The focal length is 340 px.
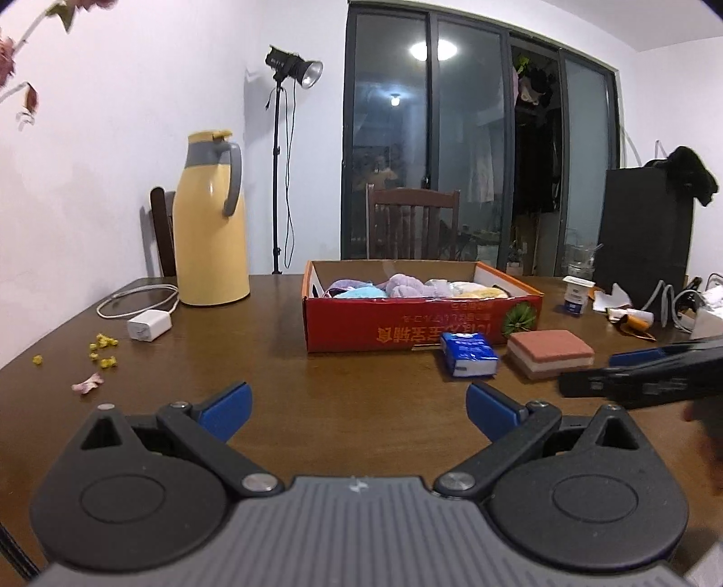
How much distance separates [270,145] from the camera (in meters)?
1.82

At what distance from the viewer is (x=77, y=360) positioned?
1.104 feet

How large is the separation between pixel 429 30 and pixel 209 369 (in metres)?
2.47

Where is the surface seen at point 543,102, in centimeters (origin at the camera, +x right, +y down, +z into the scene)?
(177.3, -192.1, 247.5)

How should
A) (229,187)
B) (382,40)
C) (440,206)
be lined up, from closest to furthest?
(229,187), (440,206), (382,40)

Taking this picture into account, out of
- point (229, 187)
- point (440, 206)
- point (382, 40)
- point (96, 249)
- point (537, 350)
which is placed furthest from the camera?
point (382, 40)

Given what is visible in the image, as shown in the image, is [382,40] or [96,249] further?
[382,40]

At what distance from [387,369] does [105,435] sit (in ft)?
1.07

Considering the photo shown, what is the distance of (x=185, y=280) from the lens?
0.54 m

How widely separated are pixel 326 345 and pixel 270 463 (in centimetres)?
19.2

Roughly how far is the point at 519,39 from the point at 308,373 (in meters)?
2.83

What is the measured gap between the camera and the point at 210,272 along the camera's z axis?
538mm

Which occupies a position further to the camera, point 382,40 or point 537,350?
point 382,40

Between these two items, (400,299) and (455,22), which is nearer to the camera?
(400,299)

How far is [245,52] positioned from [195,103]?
0.85 m

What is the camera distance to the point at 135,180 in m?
0.70

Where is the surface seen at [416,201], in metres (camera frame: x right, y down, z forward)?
(0.239, -0.419, 1.359)

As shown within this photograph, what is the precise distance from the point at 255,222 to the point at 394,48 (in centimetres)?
151.8

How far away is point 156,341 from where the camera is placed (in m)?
0.42

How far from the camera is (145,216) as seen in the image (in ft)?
2.56

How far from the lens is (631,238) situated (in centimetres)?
57.5

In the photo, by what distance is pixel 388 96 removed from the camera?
192.8 centimetres

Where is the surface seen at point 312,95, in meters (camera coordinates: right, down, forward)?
(-0.286, -1.255, 1.772)
